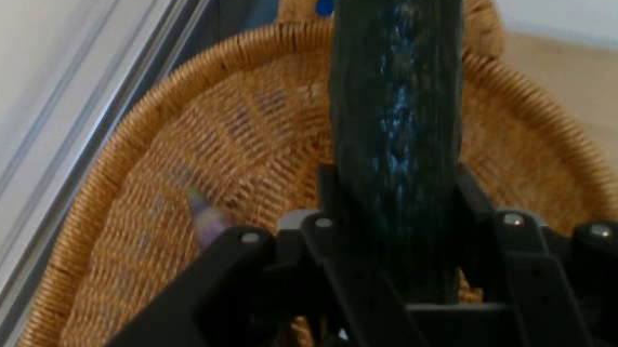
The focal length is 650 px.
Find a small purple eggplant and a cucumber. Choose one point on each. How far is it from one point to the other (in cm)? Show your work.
Small purple eggplant: at (212, 221), depth ≈ 36.8 cm
Cucumber: at (395, 72), depth ≈ 15.2 cm
Gap in the image plane ≈ 10.0 cm
Depth gap = 36.8 - 15.2 = 21.6 cm
Total distance = √(gap in the image plane² + depth gap²) = √(10.0² + 21.6²) = 23.8 cm
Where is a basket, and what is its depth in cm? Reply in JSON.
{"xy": [234, 127], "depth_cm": 37.9}
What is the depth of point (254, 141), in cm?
38.4
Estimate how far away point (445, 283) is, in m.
0.160
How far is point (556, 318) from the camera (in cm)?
9.9
